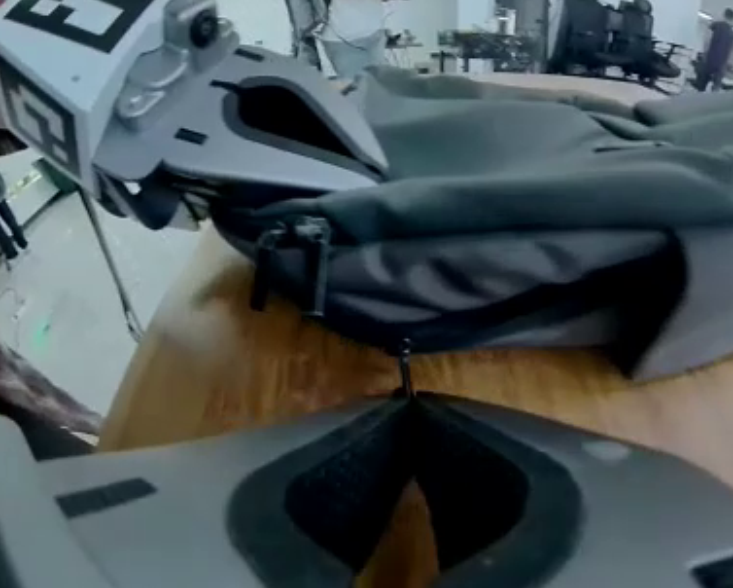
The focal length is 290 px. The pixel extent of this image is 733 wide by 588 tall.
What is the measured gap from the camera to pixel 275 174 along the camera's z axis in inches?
5.07

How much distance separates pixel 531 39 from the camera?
3.794 feet

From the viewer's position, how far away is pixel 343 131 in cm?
14.2

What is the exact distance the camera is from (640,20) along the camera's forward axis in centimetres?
141.6

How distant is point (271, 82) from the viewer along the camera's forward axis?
137 mm

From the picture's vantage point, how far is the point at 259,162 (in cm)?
12.7

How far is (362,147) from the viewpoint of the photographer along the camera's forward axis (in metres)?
0.143

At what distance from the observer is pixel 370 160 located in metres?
0.145
